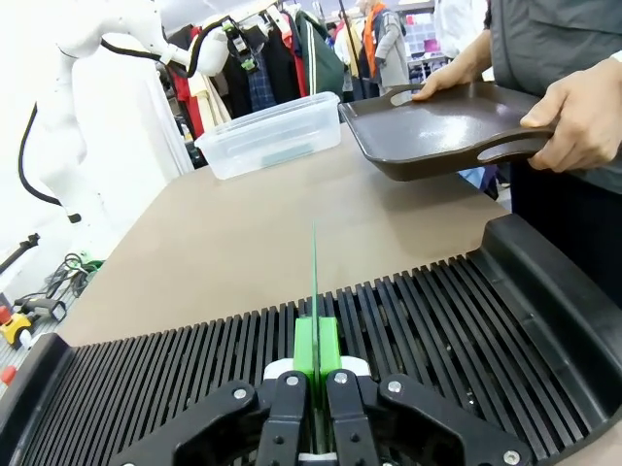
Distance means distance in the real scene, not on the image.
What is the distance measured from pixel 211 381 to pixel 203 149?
22.94 inches

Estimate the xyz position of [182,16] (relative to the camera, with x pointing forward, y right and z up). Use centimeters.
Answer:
(437.5, -199.9, 348.2)

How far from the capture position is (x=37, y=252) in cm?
104.6

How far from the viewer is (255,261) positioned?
402 mm

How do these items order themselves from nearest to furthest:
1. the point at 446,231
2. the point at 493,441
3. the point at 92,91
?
the point at 493,441, the point at 446,231, the point at 92,91

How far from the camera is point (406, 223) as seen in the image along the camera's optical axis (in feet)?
1.24

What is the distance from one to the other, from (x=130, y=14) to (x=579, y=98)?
93.2cm

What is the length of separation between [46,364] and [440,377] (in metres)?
0.34

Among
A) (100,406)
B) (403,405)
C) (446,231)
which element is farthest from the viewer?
(446,231)

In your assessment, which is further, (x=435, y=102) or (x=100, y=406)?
(x=435, y=102)

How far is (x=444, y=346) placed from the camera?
206 millimetres

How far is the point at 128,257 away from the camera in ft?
1.74

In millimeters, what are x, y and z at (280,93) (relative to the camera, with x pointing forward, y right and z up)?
(1759, -167, 789)

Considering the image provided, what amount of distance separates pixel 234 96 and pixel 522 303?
6.201ft

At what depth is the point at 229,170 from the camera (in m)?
0.75

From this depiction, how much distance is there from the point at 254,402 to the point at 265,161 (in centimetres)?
68.5

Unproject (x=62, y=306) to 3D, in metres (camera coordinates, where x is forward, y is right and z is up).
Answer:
(0.703, -0.614, -0.161)

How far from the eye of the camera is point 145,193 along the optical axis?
1.88 meters

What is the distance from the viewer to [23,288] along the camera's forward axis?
923 mm

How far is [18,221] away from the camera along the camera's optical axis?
1361 mm

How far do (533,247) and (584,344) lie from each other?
8.8 cm

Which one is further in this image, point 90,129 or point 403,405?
point 90,129

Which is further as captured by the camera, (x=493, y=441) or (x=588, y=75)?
(x=588, y=75)
